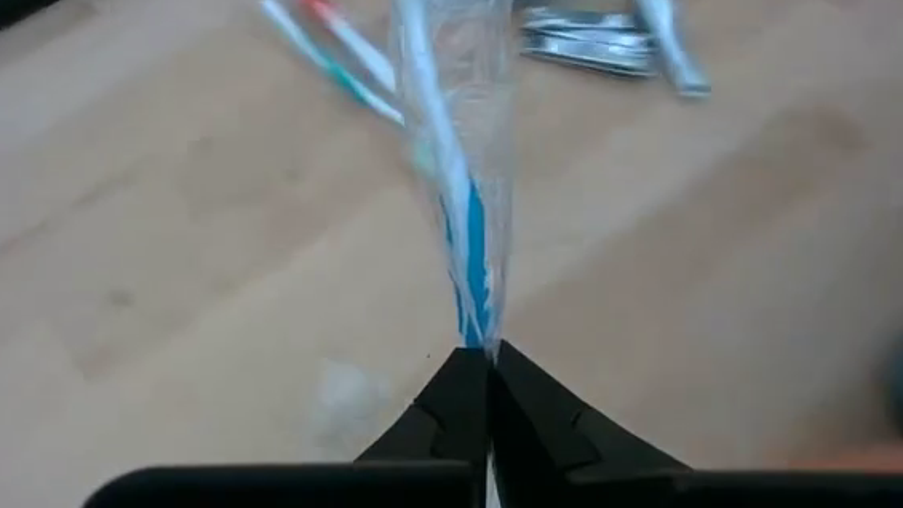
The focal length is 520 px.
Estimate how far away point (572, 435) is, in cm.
6.6
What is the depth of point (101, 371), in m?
0.25
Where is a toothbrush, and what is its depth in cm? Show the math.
Location: (331, 69)
Opposite edges: (260, 1), (397, 124)
Size in pixels = √((397 - 260)² + (124 - 1)²) = 184 px
Actual size ≈ 11.2 cm
Depth = focal length · actual size / size in pixels = 520 · 11.2 / 184 = 31.7 cm
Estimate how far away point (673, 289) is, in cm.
30.2
